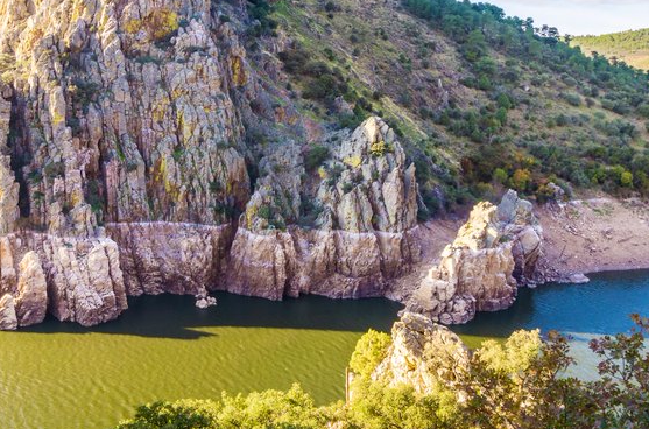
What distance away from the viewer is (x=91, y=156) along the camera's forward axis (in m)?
49.4

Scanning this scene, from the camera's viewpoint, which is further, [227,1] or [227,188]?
[227,1]

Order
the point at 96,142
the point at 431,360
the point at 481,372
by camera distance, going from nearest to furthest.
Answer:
1. the point at 481,372
2. the point at 431,360
3. the point at 96,142

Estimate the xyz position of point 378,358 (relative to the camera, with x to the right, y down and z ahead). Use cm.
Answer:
(242, 690, 2905)

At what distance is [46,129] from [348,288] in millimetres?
29480

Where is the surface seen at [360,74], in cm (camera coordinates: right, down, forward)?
(443, -1899, 7911)

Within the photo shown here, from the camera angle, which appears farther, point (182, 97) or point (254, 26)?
point (254, 26)

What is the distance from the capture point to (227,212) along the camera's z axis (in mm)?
53214

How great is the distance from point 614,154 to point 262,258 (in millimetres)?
49109

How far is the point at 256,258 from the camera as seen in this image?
50.6 m

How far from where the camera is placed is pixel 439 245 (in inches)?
2251

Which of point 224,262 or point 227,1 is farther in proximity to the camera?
point 227,1

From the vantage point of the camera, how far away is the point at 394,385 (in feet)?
74.0

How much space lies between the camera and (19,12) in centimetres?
6609

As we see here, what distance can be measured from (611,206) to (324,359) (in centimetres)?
4502

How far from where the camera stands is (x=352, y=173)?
5403cm

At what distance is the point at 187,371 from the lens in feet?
118

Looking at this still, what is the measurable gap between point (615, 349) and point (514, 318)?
39.2m

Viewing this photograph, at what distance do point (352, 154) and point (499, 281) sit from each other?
16.9 metres

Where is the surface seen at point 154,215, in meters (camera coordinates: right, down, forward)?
(-15.24, -0.03, 50.68)

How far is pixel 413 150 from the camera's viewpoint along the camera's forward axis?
6591 centimetres

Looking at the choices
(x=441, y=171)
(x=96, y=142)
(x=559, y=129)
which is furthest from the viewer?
(x=559, y=129)

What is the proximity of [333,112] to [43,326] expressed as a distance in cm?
3872
